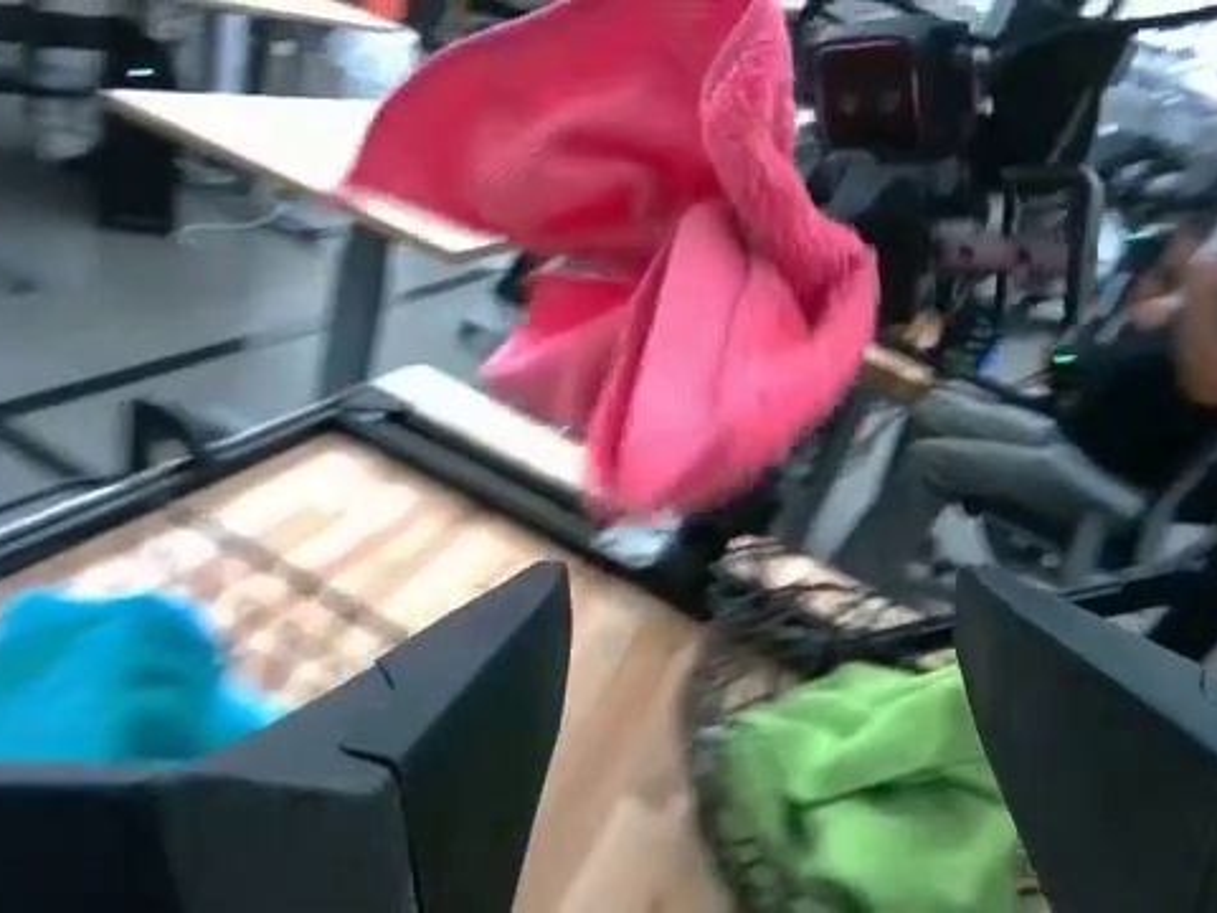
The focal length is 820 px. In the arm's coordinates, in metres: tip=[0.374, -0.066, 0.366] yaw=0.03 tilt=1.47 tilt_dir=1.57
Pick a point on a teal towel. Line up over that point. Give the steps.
Teal towel: pixel (97, 688)
Going straight down, the gripper lands: below the picture
Gap right in the picture ≈ -0.195 m
Gap up in the picture ≈ 0.179 m
Picture right, in the arm's axes = (cos(yaw), sin(yaw)) = (cos(0.03), sin(0.03)) = (1.000, 0.030)
Picture up, in the arm's axes = (-sin(yaw), cos(yaw)) = (-0.030, 1.000)
Move = gap right · picture right + gap up · picture up = -0.195 · (1.000, 0.030) + 0.179 · (-0.030, 1.000) = (-0.200, 0.173) m
Target = tip + move = (0.374, -0.066) + (-0.200, 0.173) = (0.174, 0.107) m
Distance to move = √((-0.200)² + 0.173²) = 0.264 m
Lined up already (within 0.02 m)? 0.264 ≥ 0.02, so no
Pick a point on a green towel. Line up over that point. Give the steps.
Green towel: pixel (858, 772)
Going straight down, the gripper lands: below the picture
Gap right in the picture ≈ 0.191 m
Gap up in the picture ≈ 0.278 m
Picture right, in the arm's axes = (cos(yaw), sin(yaw)) = (cos(0.03), sin(0.03)) = (1.000, 0.030)
Picture up, in the arm's axes = (-sin(yaw), cos(yaw)) = (-0.030, 1.000)
Move = gap right · picture right + gap up · picture up = 0.191 · (1.000, 0.030) + 0.278 · (-0.030, 1.000) = (0.183, 0.284) m
Target = tip + move = (0.374, -0.066) + (0.183, 0.284) = (0.557, 0.218) m
Distance to move = √(0.183² + 0.284²) = 0.338 m
Lined up already (within 0.02 m)? 0.338 ≥ 0.02, so no
